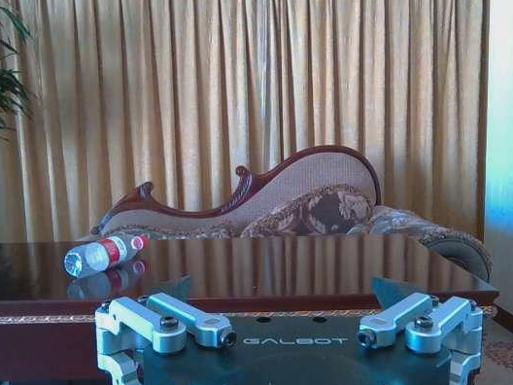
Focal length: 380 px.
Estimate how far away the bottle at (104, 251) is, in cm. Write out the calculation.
Real size ≈ 5.8 cm
Edges: (101, 240), (109, 266)
Size in pixels = √((109 − 101)² + (266 − 240)²) = 27 px
Depth = focal length × real size ÷ size in pixels = 380 × 5.8 ÷ 27 = 81.6 cm
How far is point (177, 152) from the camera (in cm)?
277.3
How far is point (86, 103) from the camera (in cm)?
272.3
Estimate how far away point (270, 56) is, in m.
2.690
